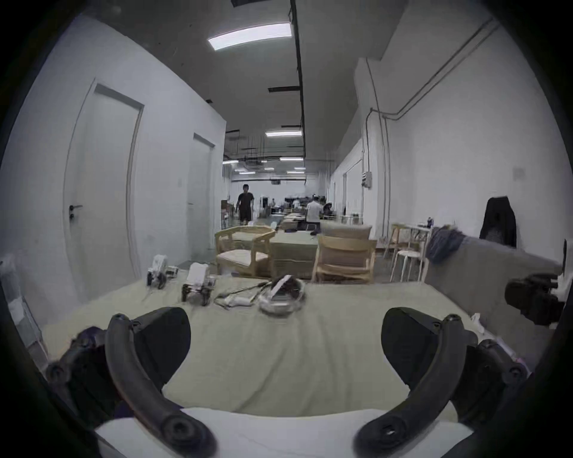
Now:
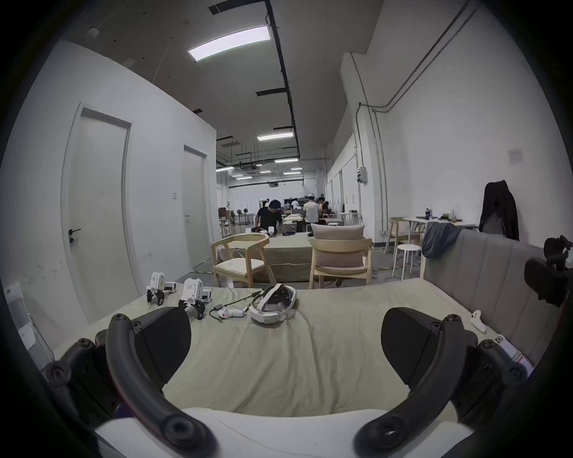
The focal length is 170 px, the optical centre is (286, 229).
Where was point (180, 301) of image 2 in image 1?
[184, 286]
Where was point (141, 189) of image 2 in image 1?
[147, 172]
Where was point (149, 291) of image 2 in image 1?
[150, 273]
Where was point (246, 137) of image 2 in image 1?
[253, 132]
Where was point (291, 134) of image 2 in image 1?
[299, 133]
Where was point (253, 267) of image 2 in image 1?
[257, 259]
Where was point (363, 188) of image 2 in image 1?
[366, 192]
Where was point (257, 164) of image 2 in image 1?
[262, 160]
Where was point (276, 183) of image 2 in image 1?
[278, 181]
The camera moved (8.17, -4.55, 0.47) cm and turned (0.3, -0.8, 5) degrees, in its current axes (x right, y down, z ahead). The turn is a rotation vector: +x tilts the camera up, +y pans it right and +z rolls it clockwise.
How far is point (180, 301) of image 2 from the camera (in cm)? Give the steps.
In image 1: (184, 286)
Lens distortion: too large to triangulate
Estimated depth: about 74.5 cm
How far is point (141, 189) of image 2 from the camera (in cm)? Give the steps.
In image 1: (147, 172)
Lens distortion: too large to triangulate
Estimated depth: about 163.9 cm
